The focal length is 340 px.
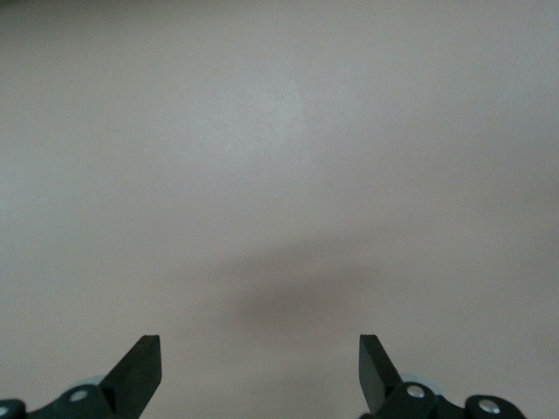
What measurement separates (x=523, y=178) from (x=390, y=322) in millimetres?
329

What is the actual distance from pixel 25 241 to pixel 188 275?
0.28m

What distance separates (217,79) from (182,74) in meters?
0.06

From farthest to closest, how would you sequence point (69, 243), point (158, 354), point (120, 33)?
point (69, 243) > point (120, 33) > point (158, 354)

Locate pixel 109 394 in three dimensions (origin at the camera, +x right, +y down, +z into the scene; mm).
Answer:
(-58, 61, 113)

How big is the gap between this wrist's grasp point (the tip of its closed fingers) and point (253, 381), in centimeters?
50.5

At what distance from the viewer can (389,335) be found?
59.4 centimetres

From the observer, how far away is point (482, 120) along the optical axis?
548 millimetres

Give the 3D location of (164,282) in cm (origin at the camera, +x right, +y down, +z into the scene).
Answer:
(-20.4, 12.0, 58.5)

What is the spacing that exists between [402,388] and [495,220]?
0.57m

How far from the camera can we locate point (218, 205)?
22.37 inches

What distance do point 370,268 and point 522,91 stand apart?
0.38m

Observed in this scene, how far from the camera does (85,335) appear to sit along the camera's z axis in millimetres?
598

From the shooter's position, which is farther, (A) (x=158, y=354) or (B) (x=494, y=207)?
(B) (x=494, y=207)

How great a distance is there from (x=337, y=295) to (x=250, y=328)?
0.537 feet

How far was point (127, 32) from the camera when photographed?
534 millimetres

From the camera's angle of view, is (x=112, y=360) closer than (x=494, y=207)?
No

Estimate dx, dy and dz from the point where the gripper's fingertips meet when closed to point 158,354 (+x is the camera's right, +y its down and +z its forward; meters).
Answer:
(-0.046, 0.002, -0.012)

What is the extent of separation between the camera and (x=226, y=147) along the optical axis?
0.56 metres

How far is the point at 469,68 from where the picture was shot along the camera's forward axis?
21.17 inches

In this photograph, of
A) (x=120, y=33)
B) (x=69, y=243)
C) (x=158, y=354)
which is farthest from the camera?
(x=69, y=243)

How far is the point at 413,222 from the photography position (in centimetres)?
56.9

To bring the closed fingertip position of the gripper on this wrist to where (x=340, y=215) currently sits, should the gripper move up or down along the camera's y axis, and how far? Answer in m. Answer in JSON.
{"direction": "up", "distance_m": 0.059}

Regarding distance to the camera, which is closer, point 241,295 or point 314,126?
point 314,126

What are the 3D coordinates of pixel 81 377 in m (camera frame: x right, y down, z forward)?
(-0.363, 0.297, 0.607)

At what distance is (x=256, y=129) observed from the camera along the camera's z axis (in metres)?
0.55

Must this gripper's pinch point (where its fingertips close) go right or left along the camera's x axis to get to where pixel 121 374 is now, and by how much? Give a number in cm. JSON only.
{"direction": "left", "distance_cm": 4.6}
